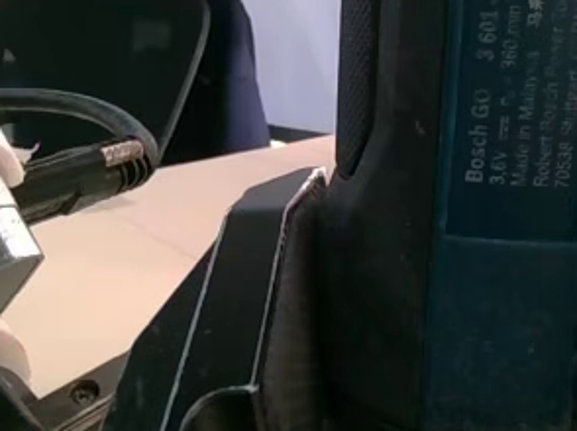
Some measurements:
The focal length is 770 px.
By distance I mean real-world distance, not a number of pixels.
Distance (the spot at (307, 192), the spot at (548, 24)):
0.032 m
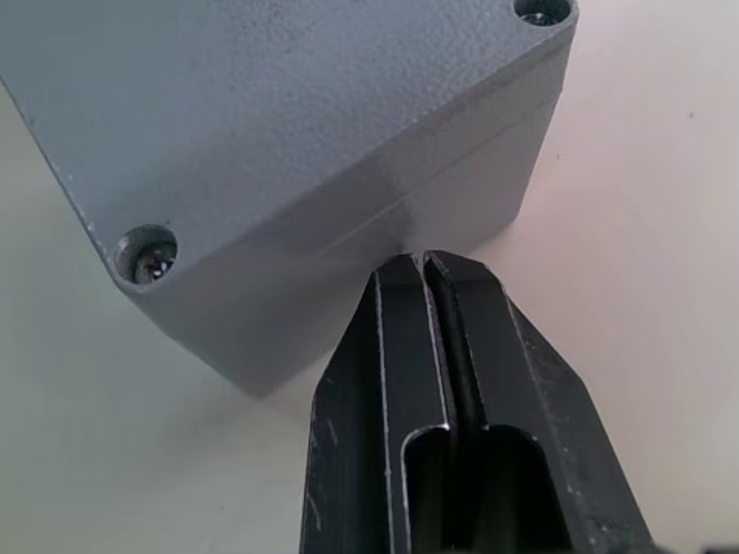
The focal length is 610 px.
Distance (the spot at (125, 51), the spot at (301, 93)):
0.027 m
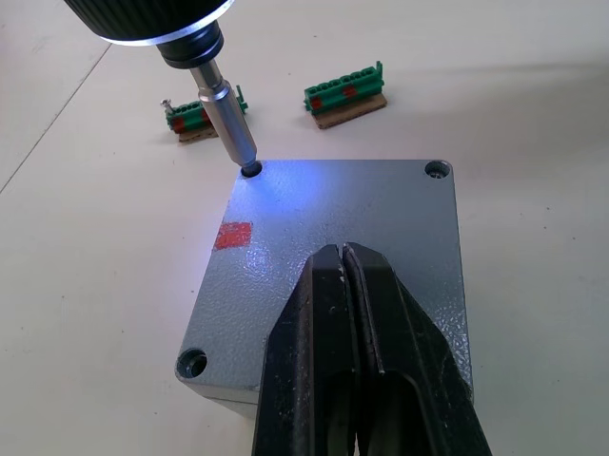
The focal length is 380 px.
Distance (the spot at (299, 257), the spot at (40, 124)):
0.260 m
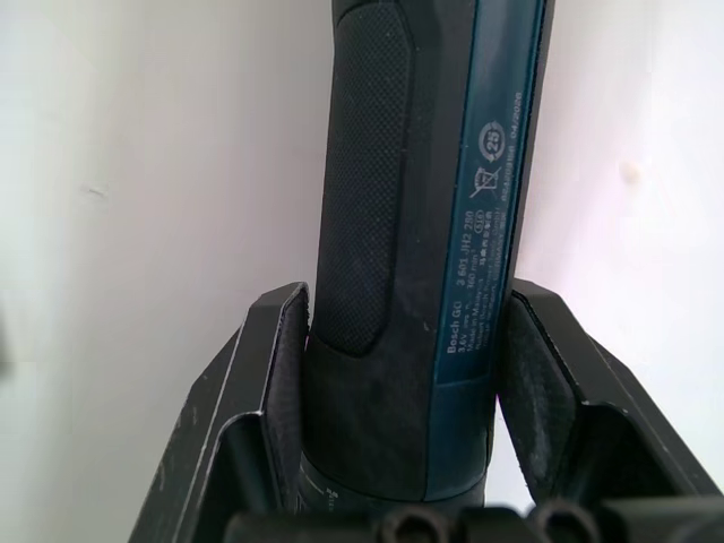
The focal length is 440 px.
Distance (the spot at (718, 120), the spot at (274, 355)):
0.104 m
